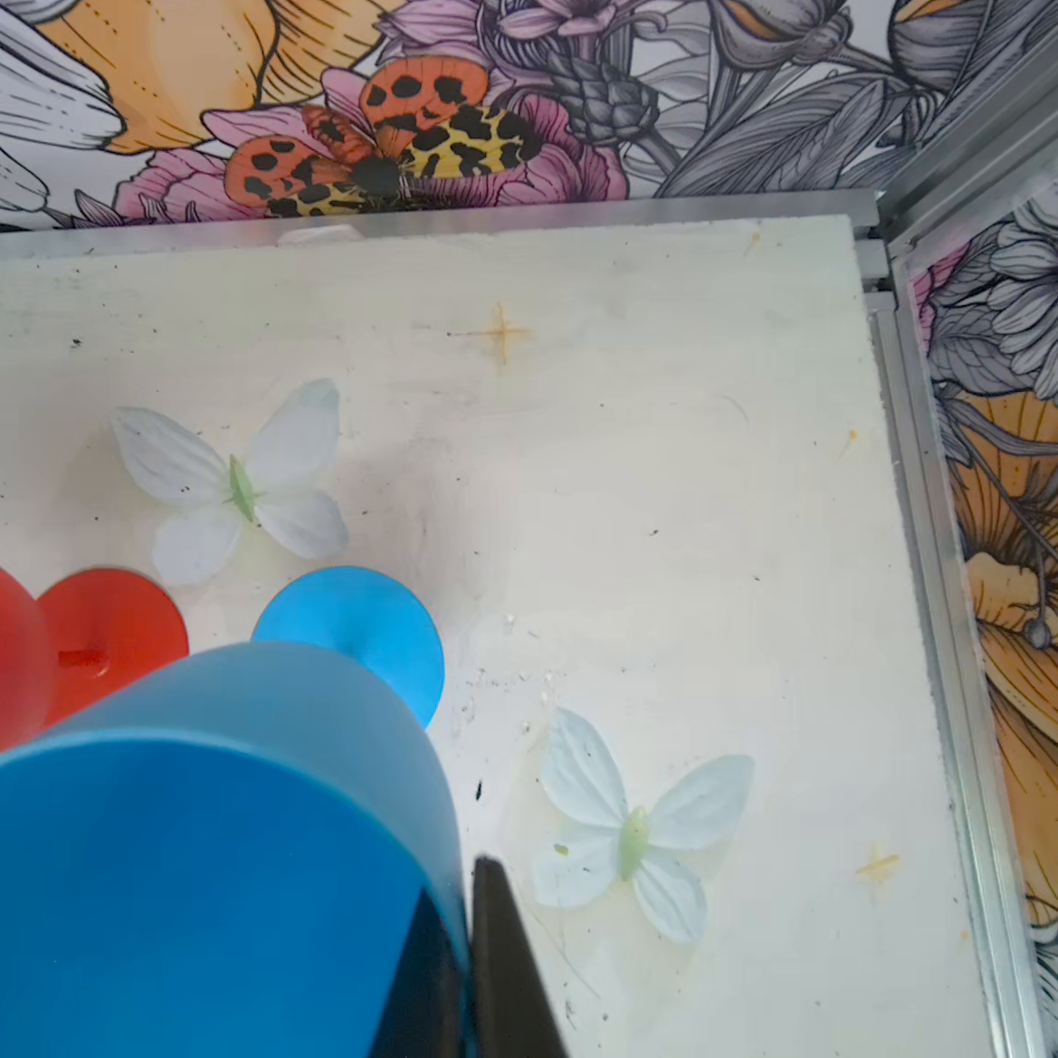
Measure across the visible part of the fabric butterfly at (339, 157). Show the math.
Actual size ~ 13.0 cm
Edge pixels: (233, 199), (483, 103)
Size in the image = sqrt((483 - 233)**2 + (199 - 103)**2) = 268 px
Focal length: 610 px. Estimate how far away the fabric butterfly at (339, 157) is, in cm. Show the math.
Depth = focal length * actual size / size in the image = 610 * 13.0 / 268 = 29.6 cm
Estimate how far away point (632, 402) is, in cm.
30.8
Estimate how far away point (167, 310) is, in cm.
28.9
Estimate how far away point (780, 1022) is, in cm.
28.4
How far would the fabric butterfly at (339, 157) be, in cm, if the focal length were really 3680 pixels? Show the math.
Depth = focal length * actual size / size in the image = 3680 * 13.0 / 268 = 178.5 cm
